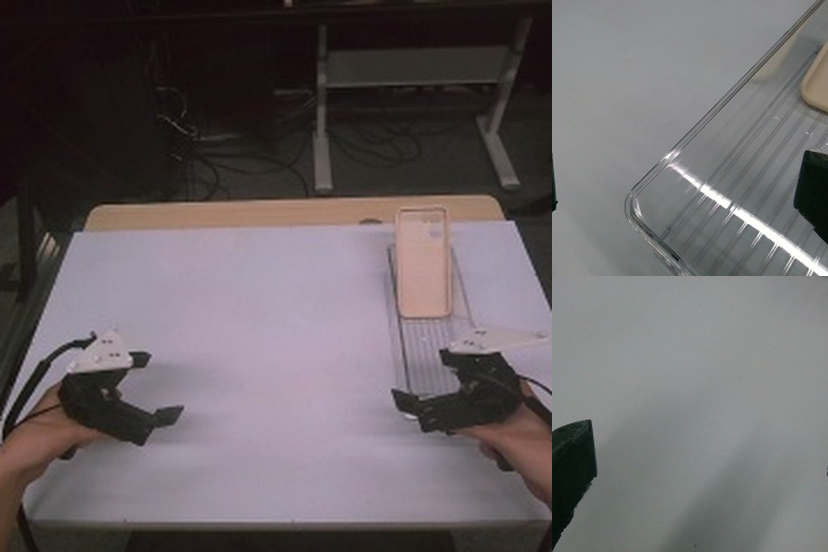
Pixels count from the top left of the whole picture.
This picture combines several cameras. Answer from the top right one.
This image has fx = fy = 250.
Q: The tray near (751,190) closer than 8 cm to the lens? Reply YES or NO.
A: NO
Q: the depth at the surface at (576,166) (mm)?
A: approximately 189 mm
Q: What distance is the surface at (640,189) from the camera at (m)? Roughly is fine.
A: approximately 0.18 m
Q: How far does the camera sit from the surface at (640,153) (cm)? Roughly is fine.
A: approximately 20 cm
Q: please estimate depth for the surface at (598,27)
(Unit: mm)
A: approximately 297 mm
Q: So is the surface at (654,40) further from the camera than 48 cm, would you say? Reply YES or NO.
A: NO
